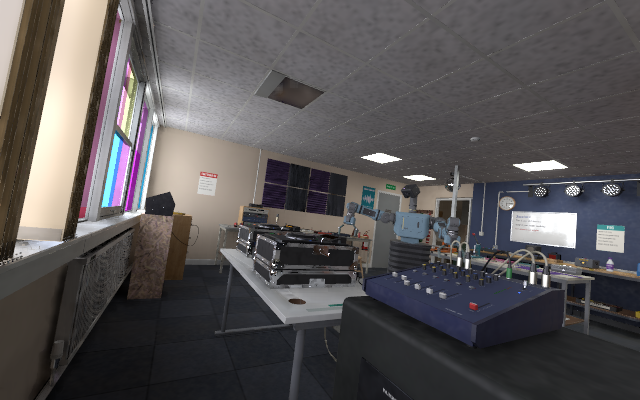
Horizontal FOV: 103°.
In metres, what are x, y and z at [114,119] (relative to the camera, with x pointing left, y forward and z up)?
(1.416, 1.772, 0.555)

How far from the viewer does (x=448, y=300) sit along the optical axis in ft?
2.057

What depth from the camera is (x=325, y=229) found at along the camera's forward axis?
6070 millimetres

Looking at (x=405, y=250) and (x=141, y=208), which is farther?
(x=141, y=208)

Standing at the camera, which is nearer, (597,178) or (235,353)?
(235,353)

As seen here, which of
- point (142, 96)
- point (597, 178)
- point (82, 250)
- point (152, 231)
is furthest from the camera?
point (597, 178)

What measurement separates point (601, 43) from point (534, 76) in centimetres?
40.0

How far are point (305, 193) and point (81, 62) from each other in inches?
195.11

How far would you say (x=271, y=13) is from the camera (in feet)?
5.477

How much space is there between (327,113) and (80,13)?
2457 mm

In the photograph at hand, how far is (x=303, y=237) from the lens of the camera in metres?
1.474

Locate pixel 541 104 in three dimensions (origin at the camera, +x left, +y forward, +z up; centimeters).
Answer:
(-203.4, 236.2, 87.7)

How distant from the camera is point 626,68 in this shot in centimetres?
177.8

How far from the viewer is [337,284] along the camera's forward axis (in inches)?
57.79

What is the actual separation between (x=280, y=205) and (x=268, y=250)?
13.539 feet

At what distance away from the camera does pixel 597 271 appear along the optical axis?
12.255ft

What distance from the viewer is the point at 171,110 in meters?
3.686

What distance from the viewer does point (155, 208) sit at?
9.427ft

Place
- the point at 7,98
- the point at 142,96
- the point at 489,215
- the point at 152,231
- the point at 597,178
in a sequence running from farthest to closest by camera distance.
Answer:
the point at 489,215, the point at 597,178, the point at 152,231, the point at 142,96, the point at 7,98

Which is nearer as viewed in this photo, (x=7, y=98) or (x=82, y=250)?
(x=7, y=98)

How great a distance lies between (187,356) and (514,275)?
19.435 feet

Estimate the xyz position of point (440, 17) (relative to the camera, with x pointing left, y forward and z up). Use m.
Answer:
(-0.723, 1.543, 1.094)

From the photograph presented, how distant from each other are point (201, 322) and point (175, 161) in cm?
317.3
